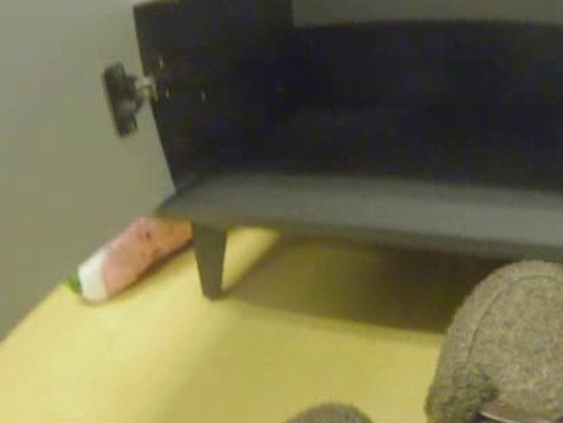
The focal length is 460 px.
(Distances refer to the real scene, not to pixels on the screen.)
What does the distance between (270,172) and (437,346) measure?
214 mm

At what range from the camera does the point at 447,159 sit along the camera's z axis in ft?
1.154

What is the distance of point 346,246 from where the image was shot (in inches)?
18.48

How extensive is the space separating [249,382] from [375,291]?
5.77 inches

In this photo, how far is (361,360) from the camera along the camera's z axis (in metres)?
0.325

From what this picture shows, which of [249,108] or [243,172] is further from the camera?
[249,108]

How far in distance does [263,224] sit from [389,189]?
0.095 m

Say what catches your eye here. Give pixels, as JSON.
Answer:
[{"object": "brown fuzzy slipper", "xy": [549, 378]}]

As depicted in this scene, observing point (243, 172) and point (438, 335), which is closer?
point (438, 335)

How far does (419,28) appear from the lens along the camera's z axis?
52.4 cm

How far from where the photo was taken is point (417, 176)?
331 millimetres

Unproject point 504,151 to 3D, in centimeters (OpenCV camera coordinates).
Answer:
(18.7, -6.3, 35.2)

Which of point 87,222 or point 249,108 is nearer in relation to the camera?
point 87,222

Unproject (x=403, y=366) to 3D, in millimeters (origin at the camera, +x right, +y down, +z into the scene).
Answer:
(86, 130, 308)

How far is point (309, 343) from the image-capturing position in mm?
359

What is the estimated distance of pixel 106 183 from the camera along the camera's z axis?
1.058 feet

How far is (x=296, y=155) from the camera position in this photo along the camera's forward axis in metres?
0.418

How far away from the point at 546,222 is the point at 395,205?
10.1 centimetres
